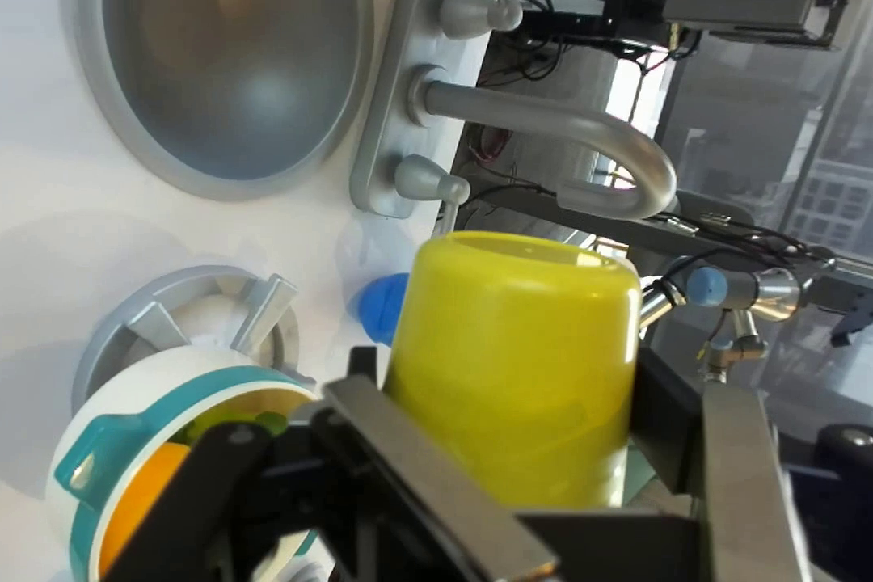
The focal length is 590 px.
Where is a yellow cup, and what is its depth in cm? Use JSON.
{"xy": [514, 347], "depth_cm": 11.9}
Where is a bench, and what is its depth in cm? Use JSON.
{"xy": [10, 154], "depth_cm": 22.9}
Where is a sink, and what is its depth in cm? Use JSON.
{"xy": [236, 90], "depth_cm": 30.2}
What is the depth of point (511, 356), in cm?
11.9
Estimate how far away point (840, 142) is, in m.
2.802
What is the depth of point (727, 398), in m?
0.130
